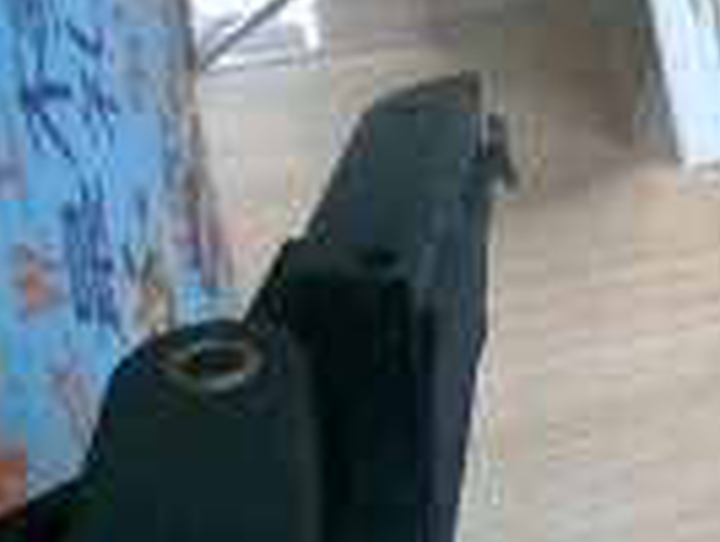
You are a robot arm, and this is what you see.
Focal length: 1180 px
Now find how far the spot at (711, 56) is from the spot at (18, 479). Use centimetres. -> 18.7
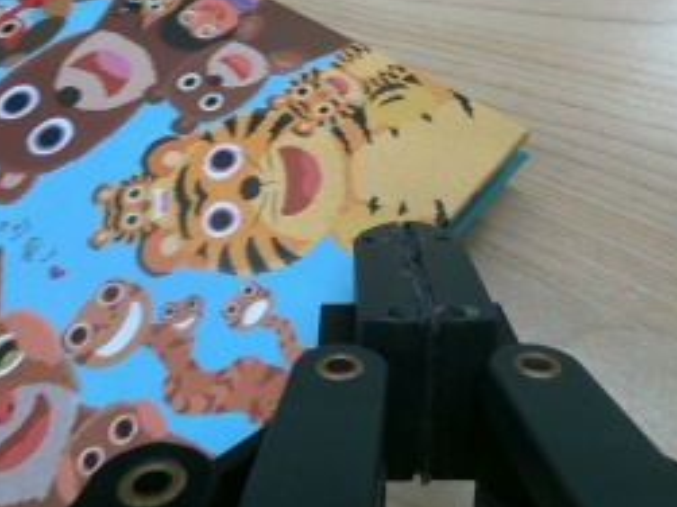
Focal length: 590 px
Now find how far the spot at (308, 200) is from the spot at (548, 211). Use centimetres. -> 5.6
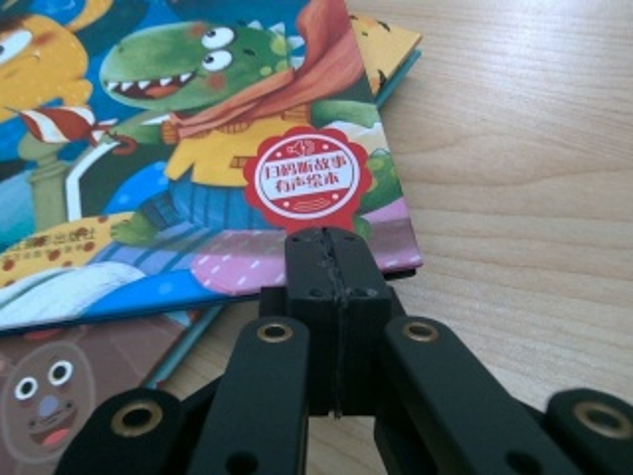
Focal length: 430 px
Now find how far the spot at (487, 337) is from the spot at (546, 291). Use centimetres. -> 2.4
